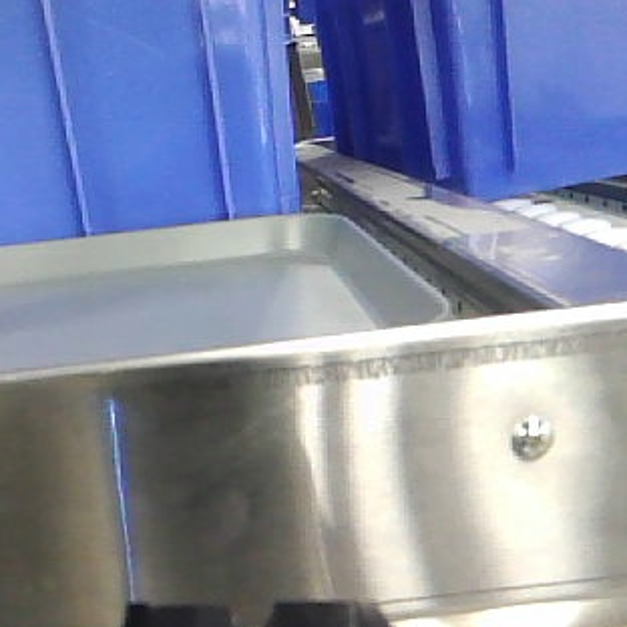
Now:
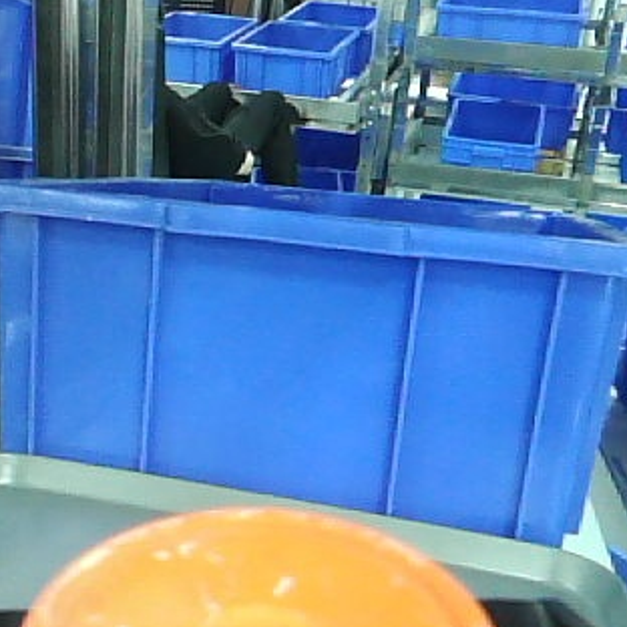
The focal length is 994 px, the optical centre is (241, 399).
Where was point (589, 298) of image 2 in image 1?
out of view
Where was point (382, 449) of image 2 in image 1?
[61, 166]
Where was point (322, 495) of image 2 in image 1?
[13, 243]
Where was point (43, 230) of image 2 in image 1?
out of view
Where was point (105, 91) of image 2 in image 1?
out of view
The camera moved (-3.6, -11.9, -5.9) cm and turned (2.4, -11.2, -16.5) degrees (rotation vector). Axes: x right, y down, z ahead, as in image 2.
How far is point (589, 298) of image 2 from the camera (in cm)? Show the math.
In image 1: out of view, so can't triangulate
Estimated depth ≈ 47.2 cm
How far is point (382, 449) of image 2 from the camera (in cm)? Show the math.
In image 1: (61, 166)
Lens distortion: small
Corrected for the turn = (61, 166) rotated by (-2.4, 11.2, 16.5) degrees = (321, 198)
Parallax in y = 198 − 449 = -251 px
Pixels from centre = 198 − 399 = -201 px
Depth = (focal length × move down − pixels from centre × move ahead) ÷ parallax = (994 × (-11.9) − (-201) × (-5.9)) ÷ (-251) = (-11828.6 − 1185.9) ÷ (-251) = -13014.5 ÷ (-251) = 51.9 cm
